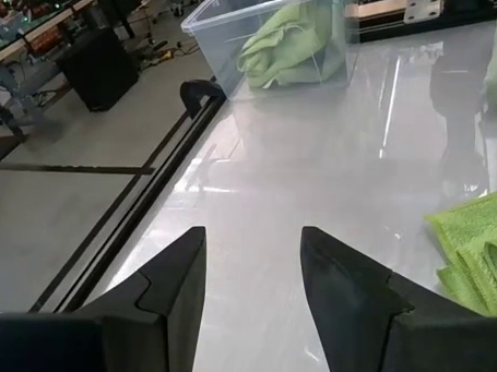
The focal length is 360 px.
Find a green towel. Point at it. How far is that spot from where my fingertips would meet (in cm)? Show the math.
Where the fingertips would meet: at (258, 245), depth ≈ 11.0 cm
Green towel: at (292, 54), depth ≈ 53.3 cm
Forward = object depth − fingertip depth = 53.3 − 11.0 = 42.3 cm
Right of the fingertips ≈ 9.1 cm
Down from the fingertips ≈ -21.6 cm
Distance = √(forward² + right² + down²) = √(42.3² + 9.1² + (-21.6)²) = 48.4 cm
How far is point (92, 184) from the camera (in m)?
2.438
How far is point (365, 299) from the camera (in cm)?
6.8
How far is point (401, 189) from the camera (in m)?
0.356
